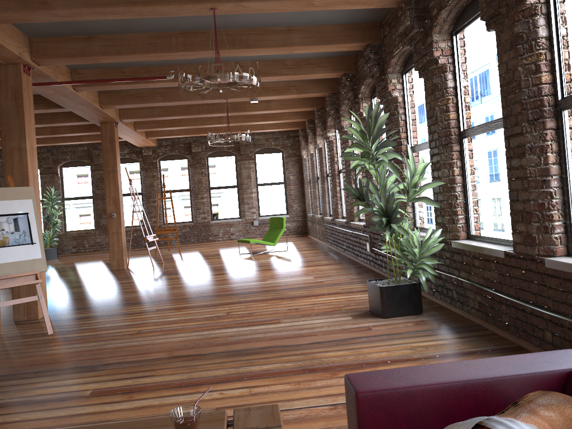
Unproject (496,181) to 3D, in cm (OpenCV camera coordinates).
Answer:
(179, -9, 420)

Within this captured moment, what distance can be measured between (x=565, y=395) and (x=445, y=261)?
365 cm

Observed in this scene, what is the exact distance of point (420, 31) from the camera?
4.91 metres

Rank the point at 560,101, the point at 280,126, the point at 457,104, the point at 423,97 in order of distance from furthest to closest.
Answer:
the point at 280,126
the point at 423,97
the point at 457,104
the point at 560,101

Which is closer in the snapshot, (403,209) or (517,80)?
(517,80)

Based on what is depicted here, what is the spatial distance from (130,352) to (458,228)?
3215 millimetres

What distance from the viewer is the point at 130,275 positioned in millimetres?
9250

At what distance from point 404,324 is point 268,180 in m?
11.4

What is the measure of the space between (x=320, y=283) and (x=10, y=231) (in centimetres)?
387

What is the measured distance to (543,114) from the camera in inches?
131

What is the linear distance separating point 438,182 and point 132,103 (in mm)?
6206

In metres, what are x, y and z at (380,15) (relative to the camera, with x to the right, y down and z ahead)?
(1.17, -2.18, 6.13)

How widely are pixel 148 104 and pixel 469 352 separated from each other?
720cm

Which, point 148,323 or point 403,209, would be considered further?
point 403,209

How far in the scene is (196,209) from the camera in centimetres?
1524

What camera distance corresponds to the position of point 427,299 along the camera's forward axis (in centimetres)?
539

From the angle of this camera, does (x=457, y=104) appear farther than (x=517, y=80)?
Yes

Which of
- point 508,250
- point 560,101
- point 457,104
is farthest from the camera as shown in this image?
point 457,104

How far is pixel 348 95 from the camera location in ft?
25.7

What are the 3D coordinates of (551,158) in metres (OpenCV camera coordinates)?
(1.78, -0.22, 3.32)

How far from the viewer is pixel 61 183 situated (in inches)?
592

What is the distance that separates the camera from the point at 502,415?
1.33m

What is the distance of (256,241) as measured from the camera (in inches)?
432
